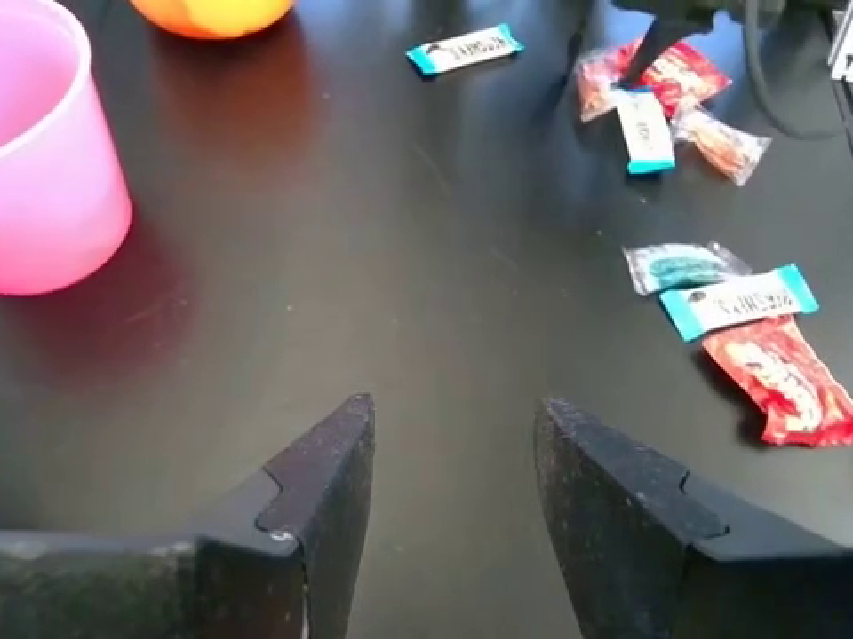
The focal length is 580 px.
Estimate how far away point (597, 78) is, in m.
0.46
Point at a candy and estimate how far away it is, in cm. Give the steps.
Position in the image: (761, 352)
Endpoints: (747, 325), (824, 444)
Apparent size = √((824 - 747)² + (444 - 325)²) = 142 px
True size ≈ 7.8 cm
Depth = focal length × true size / apparent size = 580 × 7.8 / 142 = 31.9 cm
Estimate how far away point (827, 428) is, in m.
0.32
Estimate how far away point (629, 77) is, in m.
0.45
